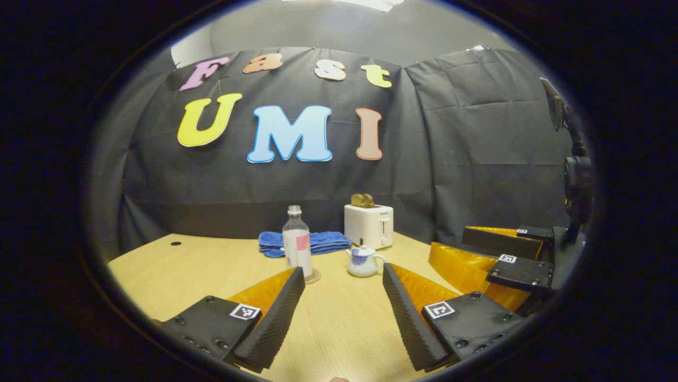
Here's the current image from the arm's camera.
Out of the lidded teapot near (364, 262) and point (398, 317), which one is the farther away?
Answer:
That would be the lidded teapot near (364, 262).
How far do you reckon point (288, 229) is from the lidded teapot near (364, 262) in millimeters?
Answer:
210 millimetres or so.
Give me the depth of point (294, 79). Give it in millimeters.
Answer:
Point (294, 79) sits about 703 millimetres away.
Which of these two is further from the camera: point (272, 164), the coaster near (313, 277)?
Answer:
point (272, 164)
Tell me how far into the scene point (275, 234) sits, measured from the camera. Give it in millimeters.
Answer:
It's 633 millimetres away.
